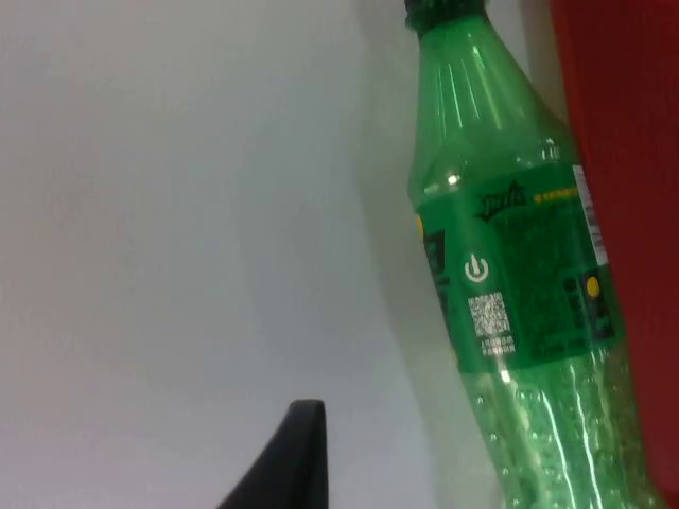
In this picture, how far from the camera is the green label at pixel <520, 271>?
Approx. 20.5 centimetres
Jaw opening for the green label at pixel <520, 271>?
Approx. 5.6 centimetres
